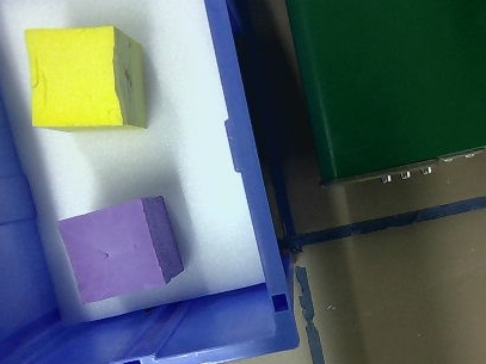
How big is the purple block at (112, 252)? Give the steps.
True size ≈ 7.4 cm
Edges: (72, 264), (173, 235)
Size in the image = √((173 - 72)² + (264 - 235)²) = 105 px
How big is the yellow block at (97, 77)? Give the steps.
True size ≈ 7.5 cm
Edges: (31, 80), (142, 76)
Size in the image = √((142 - 31)² + (80 - 76)²) = 111 px
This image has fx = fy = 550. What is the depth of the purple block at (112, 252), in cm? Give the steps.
Distance = focal length · true size / size in the image = 550 · 7.4 / 105 = 38.8 cm
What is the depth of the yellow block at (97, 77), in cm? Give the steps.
Distance = focal length · true size / size in the image = 550 · 7.5 / 111 = 37.2 cm
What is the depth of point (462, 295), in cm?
46.3
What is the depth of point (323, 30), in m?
0.368
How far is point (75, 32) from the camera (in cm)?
34.7
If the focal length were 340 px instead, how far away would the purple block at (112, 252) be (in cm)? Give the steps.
Distance = focal length · true size / size in the image = 340 · 7.4 / 105 = 24.0 cm
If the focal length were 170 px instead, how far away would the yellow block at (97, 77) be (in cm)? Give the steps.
Distance = focal length · true size / size in the image = 170 · 7.5 / 111 = 11.5 cm
